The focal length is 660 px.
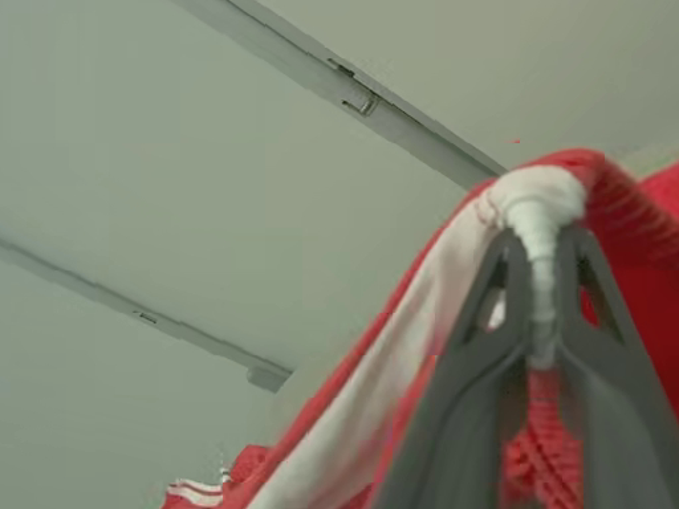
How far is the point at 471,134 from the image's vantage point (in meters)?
0.72

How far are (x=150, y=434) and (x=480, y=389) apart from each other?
1.38 m

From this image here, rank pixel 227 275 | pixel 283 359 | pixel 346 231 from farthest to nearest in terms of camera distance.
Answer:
1. pixel 283 359
2. pixel 227 275
3. pixel 346 231

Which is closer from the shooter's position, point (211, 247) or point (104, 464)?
point (211, 247)

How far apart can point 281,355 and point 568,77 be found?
93.6 centimetres

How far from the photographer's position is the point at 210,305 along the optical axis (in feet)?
4.20

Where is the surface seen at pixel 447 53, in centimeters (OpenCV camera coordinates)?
(10.4, -19.9, 63.5)

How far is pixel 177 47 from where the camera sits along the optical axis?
0.75 m

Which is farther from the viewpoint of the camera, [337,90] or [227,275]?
[227,275]

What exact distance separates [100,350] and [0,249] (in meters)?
0.24

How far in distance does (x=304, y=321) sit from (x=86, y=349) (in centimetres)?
40.5

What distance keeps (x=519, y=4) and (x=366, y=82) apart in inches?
8.03

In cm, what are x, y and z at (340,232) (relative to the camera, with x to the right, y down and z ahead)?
(0.3, -3.1, 95.5)

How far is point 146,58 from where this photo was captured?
78.3 cm

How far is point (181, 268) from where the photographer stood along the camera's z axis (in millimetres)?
1181

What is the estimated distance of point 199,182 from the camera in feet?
3.13

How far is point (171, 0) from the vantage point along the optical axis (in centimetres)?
69.5

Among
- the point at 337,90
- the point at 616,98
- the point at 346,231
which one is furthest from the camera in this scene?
the point at 346,231

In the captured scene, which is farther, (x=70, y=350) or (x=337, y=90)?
(x=70, y=350)

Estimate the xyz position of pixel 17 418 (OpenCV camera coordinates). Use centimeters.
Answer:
(-51.7, 26.7, 128.0)

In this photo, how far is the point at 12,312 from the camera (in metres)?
1.31

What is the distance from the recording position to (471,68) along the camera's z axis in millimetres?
638

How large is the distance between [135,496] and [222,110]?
2.668ft
